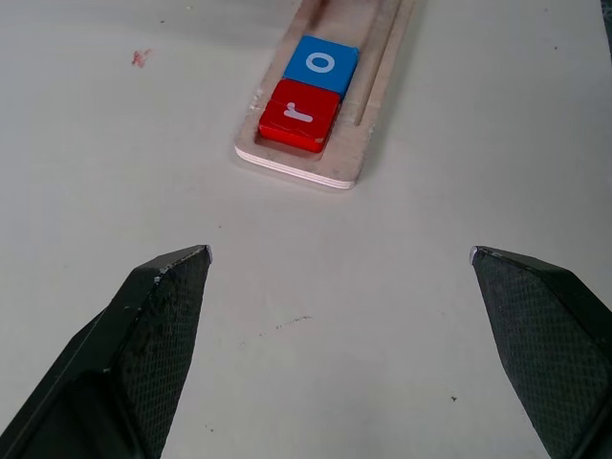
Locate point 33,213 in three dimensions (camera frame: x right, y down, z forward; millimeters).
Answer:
(-117, -7, 159)

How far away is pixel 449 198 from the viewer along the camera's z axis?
0.560 feet

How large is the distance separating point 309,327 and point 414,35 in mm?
170

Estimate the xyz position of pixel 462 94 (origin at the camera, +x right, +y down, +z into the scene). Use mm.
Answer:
(80, -71, 195)

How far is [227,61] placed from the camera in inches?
7.68

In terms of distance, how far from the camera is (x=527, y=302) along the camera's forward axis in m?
0.08

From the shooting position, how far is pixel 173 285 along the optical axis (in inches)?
3.01

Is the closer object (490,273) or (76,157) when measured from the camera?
(490,273)

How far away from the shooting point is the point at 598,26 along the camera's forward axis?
218 mm

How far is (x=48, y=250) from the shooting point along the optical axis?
0.15 metres

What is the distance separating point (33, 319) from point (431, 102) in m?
0.20

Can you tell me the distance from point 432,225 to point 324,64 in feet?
0.30

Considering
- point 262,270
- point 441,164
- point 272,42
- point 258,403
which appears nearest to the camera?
point 258,403

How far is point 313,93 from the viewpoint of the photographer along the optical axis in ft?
0.57

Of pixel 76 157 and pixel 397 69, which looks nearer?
pixel 76 157

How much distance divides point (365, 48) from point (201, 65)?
8.6 centimetres

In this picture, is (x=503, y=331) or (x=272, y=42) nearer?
(x=503, y=331)

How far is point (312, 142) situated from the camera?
0.17 metres

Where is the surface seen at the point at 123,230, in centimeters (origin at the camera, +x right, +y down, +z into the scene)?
(-7.8, 0.0, 15.8)

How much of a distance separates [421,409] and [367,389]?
20 mm

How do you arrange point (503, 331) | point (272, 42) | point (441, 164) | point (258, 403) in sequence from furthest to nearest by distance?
point (272, 42)
point (441, 164)
point (258, 403)
point (503, 331)

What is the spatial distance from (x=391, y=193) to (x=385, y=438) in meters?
0.10

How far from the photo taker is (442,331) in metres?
0.14
